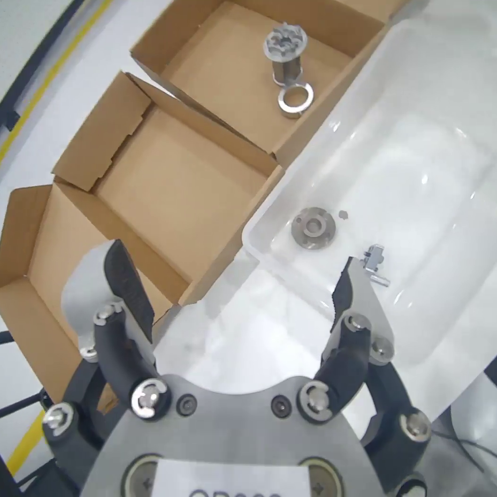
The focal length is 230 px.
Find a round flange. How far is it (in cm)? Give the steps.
Pixel: (314, 225)
Edge pixels: (291, 228), (335, 228)
Apparent size = 335 - 291 = 44 px
Actual size: about 5.5 cm
Depth = focal length * actual size / apparent size = 230 * 5.5 / 44 = 28.8 cm
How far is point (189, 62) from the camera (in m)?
0.378
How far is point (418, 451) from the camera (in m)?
0.055
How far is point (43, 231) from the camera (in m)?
0.383
